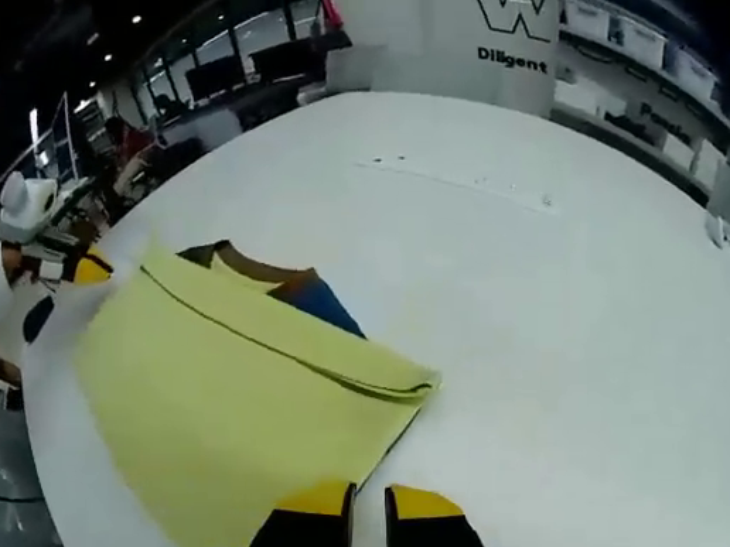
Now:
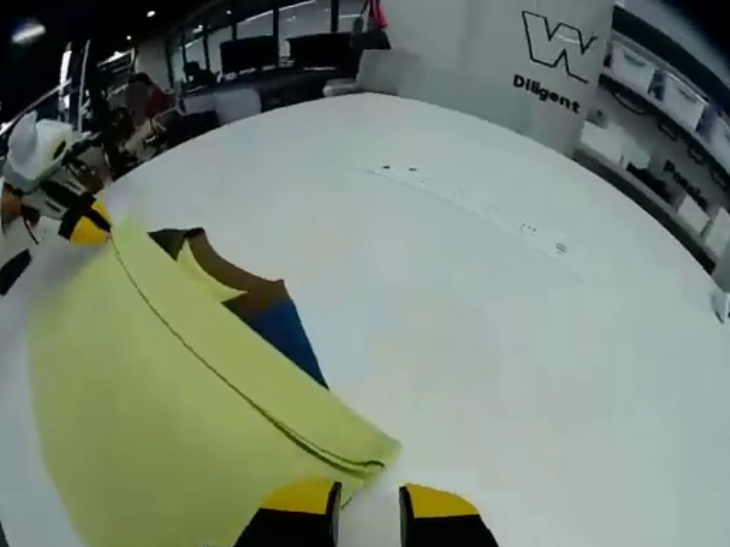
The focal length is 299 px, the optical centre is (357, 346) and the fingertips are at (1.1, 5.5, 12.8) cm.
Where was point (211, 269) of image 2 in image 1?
[245, 271]
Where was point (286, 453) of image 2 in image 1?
[342, 399]
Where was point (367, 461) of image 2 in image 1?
[415, 386]
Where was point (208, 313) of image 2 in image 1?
[255, 302]
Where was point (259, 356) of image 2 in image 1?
[307, 329]
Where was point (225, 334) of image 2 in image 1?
[274, 316]
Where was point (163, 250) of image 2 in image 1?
[195, 264]
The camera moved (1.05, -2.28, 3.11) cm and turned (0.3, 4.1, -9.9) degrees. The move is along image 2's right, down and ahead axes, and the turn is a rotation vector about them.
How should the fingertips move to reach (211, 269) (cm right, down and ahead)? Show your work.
Same point in image 1: (245, 271)
Lens distortion: too large to triangulate
Depth ≈ 20.7 cm
Right of the camera ≈ -11.3 cm
Down from the camera ≈ -6.1 cm
From the fingertips = (right, down, depth) - fingertips = (-11.3, -6.1, 20.7) - (1.1, 5.5, 12.8) = (-12.4, -11.6, 7.9) cm
Between the fingers? no
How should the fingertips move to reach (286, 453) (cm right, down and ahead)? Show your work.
Same point in image 1: (342, 399)
Lens distortion: too large to triangulate
Depth ≈ 13.9 cm
Right of the camera ≈ -3.5 cm
Down from the camera ≈ 5.3 cm
From the fingertips = (right, down, depth) - fingertips = (-3.5, 5.3, 13.9) - (1.1, 5.5, 12.8) = (-4.6, -0.2, 1.1) cm
Between the fingers? maybe
